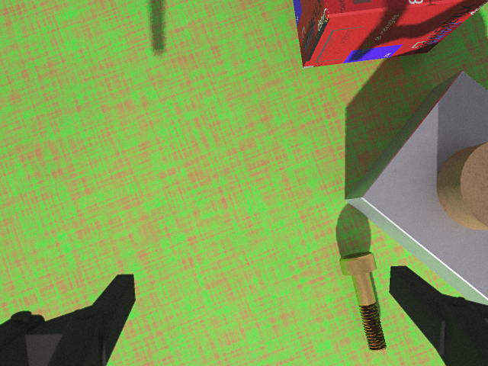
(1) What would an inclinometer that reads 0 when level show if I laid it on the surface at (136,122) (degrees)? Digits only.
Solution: 0
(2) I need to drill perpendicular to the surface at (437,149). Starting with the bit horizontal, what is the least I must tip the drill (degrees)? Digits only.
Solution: 90
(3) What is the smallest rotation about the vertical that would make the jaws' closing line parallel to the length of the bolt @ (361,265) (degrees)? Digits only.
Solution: 79
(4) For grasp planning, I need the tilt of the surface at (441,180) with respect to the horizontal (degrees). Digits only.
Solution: 89
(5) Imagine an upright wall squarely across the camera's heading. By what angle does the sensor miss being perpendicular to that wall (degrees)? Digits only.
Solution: 4
